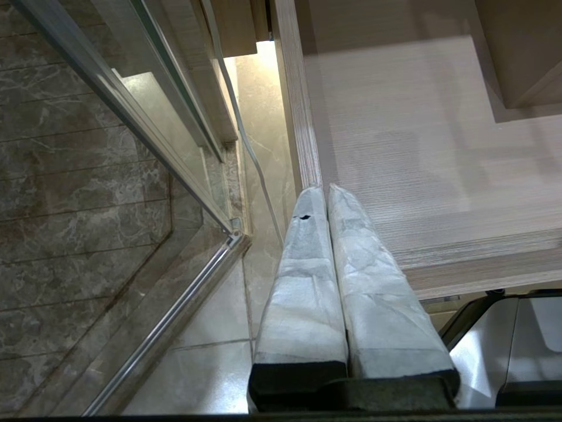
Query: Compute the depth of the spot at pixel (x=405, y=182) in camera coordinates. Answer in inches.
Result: approx. 15.8 inches
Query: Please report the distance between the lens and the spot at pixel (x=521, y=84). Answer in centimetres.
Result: approx. 38.0 centimetres
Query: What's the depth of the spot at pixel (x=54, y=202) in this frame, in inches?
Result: approx. 23.7 inches
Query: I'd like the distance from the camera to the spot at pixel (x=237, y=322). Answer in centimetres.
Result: approx. 56.9 centimetres
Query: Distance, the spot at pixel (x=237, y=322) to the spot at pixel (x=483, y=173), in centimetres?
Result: approx. 38.7 centimetres
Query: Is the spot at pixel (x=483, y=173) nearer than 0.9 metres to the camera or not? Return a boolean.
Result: true
